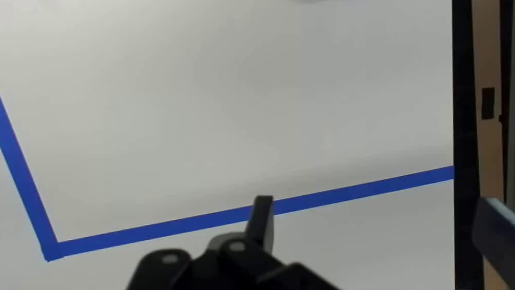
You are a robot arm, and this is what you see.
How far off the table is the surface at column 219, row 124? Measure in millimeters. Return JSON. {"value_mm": 0}
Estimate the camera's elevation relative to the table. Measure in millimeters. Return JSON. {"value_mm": 528}
